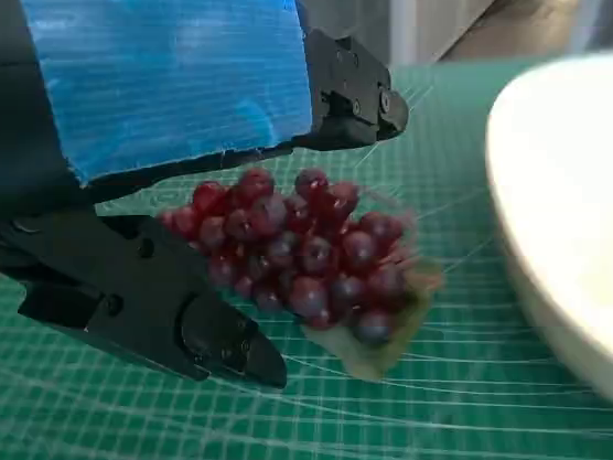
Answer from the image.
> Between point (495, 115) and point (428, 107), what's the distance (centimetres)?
Looks like 12.7 cm.
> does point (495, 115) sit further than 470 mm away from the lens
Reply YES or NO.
NO.
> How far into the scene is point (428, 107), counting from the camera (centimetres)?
34.9 cm.
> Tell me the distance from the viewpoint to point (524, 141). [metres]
That's 0.244 m.
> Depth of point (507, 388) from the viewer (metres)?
About 0.176 m.
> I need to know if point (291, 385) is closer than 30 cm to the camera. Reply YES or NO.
YES.
